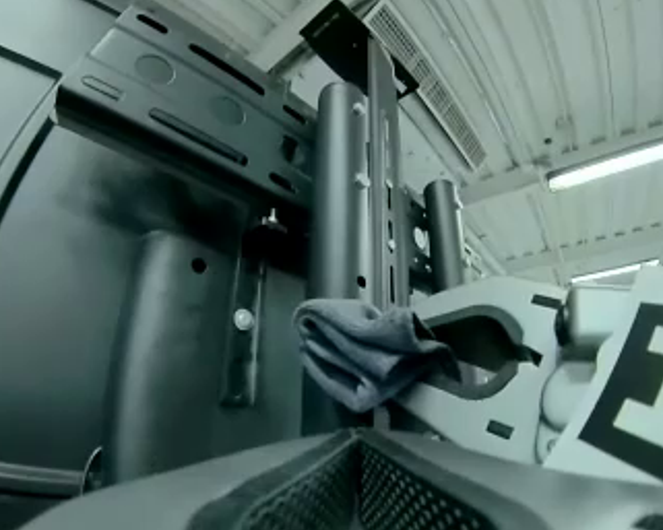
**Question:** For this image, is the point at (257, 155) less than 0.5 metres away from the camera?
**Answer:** Yep

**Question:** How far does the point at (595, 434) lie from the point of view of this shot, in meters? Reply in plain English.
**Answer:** Close to 0.067 metres.

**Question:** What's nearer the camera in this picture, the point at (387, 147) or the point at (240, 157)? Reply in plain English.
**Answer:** Should be the point at (240, 157).

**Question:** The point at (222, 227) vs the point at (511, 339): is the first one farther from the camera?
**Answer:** Yep

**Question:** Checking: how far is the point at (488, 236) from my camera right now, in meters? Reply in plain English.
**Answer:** Maybe 3.194 metres.

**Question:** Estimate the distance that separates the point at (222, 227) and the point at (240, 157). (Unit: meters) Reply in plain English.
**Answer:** About 0.065 metres, straight-line.

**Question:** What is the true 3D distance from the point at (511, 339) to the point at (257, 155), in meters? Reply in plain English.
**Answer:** About 0.229 metres, straight-line.

